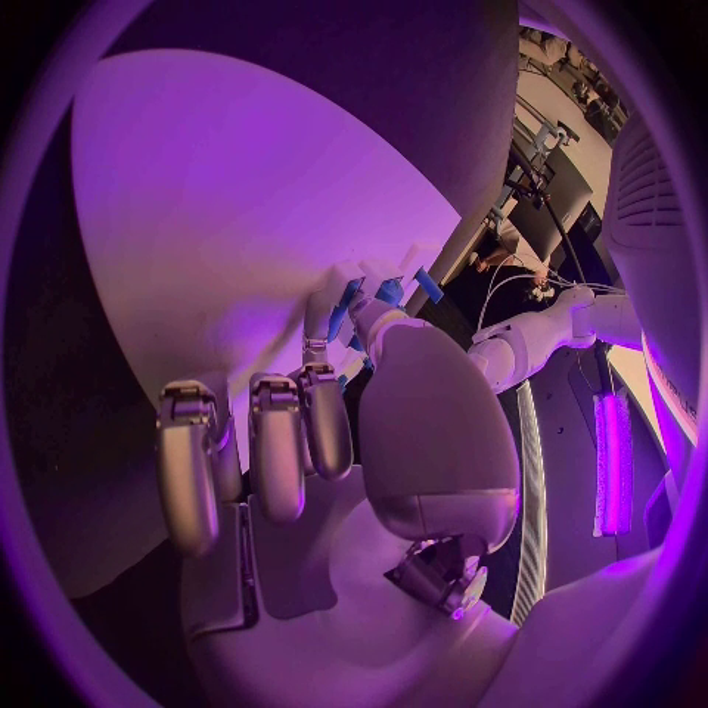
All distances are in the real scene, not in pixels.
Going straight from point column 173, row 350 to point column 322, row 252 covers 8.0 cm.
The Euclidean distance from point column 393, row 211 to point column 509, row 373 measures 33.6 cm.
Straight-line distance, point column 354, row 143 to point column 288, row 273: 5.6 cm.
